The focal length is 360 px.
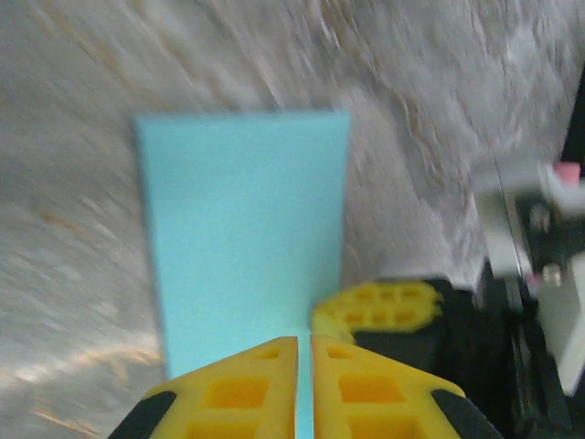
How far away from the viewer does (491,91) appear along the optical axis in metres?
0.258

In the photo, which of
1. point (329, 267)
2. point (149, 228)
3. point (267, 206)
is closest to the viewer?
point (149, 228)

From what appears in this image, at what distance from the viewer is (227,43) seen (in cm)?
12.7

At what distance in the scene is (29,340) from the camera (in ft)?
0.361

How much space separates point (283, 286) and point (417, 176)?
4.42 inches

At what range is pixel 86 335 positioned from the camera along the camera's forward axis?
0.121 m

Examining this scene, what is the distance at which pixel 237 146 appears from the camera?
0.457 feet

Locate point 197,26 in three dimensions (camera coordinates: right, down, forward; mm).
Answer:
(-33, -65, 119)

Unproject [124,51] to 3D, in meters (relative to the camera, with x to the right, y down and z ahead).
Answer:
(-0.052, -0.051, 0.107)

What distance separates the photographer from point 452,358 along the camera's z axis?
0.141m

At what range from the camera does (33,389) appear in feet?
0.375

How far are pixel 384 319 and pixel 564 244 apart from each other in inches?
2.99

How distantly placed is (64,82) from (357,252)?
0.510 feet

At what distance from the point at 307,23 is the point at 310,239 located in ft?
0.312

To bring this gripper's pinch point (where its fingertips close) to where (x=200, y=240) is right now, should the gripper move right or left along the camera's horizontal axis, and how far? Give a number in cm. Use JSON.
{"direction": "left", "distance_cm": 3.9}

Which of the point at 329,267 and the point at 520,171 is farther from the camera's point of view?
the point at 329,267

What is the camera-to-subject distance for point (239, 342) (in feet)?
0.539

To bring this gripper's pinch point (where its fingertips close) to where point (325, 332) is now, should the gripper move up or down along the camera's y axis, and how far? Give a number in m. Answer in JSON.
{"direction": "down", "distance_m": 0.020}

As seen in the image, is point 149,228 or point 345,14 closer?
point 149,228

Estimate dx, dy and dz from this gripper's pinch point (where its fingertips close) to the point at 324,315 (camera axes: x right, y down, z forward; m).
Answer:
(0.012, 0.012, 0.086)

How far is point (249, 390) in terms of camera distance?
0.071 m

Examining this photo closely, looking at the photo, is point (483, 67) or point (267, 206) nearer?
point (267, 206)

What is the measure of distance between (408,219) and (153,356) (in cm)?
16.4

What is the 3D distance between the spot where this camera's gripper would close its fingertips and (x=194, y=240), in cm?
6.6

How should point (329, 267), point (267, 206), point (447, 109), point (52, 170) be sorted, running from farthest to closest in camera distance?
point (447, 109) > point (329, 267) > point (267, 206) > point (52, 170)

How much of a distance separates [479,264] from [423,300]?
18.9 centimetres

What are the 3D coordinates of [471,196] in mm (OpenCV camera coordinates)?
(135, -19, 277)
